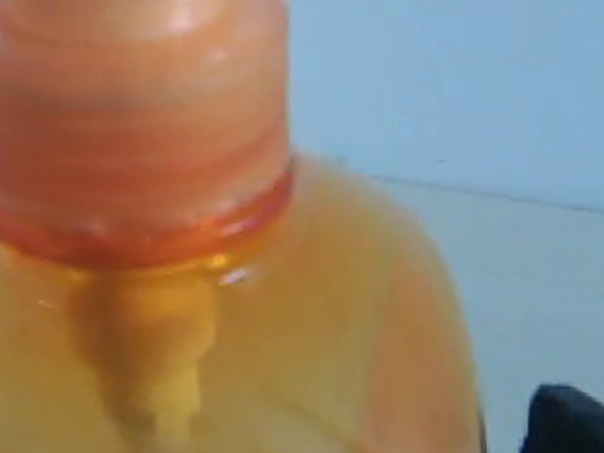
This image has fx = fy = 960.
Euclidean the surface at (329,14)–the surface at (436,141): 3.5 inches
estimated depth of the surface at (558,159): 20.0 inches
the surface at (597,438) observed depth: 4.1 inches
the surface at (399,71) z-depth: 19.6 inches
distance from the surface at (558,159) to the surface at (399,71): 3.6 inches
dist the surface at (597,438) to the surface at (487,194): 17.1 inches
